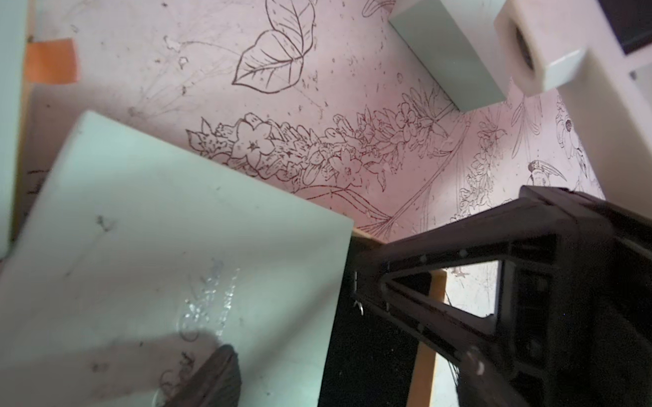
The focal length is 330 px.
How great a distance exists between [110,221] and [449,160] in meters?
0.210

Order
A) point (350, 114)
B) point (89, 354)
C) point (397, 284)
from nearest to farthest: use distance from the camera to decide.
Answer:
point (89, 354)
point (397, 284)
point (350, 114)

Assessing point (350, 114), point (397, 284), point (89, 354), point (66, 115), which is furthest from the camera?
point (350, 114)

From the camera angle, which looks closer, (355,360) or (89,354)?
(89,354)

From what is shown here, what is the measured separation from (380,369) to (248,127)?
11.8cm

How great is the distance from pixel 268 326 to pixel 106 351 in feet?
0.137

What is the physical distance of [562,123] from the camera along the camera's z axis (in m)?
0.393

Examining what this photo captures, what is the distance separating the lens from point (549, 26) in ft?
0.304

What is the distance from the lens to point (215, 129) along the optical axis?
0.454 feet

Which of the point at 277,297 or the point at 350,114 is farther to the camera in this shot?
the point at 350,114

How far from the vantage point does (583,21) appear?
0.090 meters

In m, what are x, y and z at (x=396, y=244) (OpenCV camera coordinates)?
(0.029, 0.015, 0.135)

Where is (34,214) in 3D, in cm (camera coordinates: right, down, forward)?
(-6.4, 0.2, 7.9)

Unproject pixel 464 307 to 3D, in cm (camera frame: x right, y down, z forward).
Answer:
(9.9, 6.9, 23.8)

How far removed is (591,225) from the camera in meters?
0.095

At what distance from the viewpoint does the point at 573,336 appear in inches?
3.95

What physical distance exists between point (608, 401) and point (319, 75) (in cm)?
16.0

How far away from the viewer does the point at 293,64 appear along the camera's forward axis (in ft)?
0.530

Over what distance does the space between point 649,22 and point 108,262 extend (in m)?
0.157

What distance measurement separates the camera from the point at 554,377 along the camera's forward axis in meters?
0.104

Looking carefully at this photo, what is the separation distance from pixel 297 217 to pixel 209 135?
51 millimetres

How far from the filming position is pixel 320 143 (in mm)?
169

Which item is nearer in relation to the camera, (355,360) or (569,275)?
(569,275)
